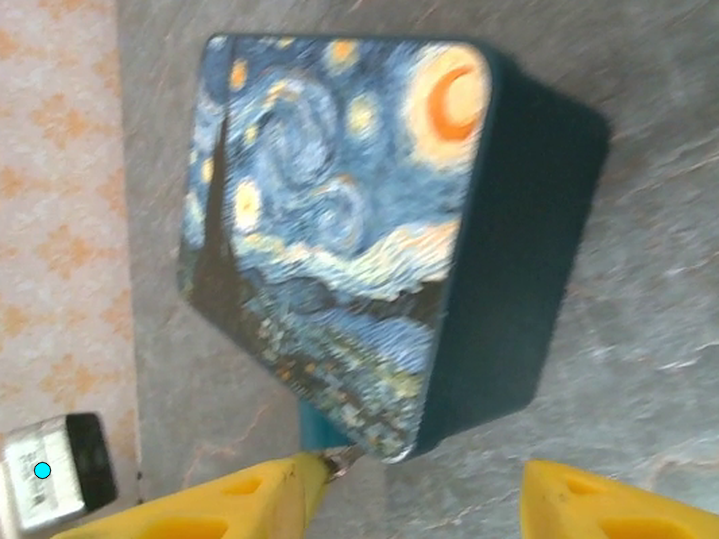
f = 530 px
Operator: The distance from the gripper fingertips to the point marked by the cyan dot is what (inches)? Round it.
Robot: 7 inches
